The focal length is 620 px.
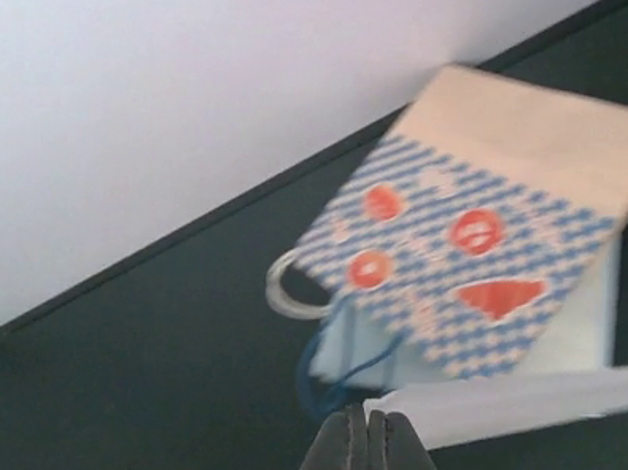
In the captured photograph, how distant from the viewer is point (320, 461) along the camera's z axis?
0.238 feet

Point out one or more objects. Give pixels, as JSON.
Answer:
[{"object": "white paper-wrapped straw", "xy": [563, 396]}]

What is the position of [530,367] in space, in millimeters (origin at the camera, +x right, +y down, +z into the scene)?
(173, 106, 489)

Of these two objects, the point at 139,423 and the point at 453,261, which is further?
the point at 139,423

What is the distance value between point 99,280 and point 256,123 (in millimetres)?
366

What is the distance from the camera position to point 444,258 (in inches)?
22.02

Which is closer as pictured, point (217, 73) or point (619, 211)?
point (619, 211)

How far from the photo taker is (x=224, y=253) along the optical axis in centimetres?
78.0

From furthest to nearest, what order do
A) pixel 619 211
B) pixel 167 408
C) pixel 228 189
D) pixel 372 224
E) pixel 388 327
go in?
1. pixel 228 189
2. pixel 167 408
3. pixel 372 224
4. pixel 388 327
5. pixel 619 211

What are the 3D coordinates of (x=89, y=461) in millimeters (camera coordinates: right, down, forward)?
(-269, 272, 765)

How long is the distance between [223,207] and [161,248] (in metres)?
0.113

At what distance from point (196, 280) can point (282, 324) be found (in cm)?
16.0

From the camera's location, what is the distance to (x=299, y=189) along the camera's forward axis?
754mm

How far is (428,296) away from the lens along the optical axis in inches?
21.48

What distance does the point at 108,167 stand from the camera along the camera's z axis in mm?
754

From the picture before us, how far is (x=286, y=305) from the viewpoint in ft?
2.250

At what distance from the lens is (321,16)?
61.7 cm

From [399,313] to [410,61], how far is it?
29.3 centimetres
